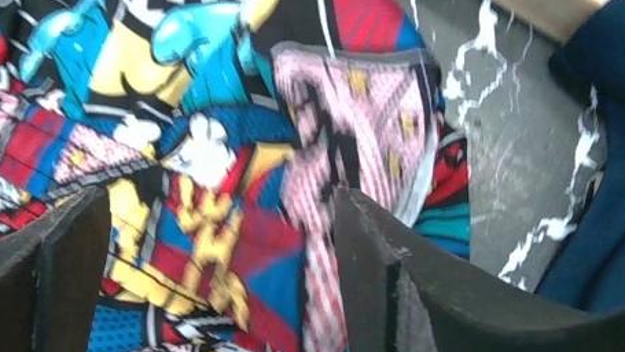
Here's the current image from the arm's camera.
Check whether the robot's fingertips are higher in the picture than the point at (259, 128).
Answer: no
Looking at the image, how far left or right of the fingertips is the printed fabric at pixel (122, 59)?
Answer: 5.3 cm left
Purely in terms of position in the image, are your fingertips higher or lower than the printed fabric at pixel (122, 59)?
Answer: lower
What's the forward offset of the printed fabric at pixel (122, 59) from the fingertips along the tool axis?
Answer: 13.3 cm
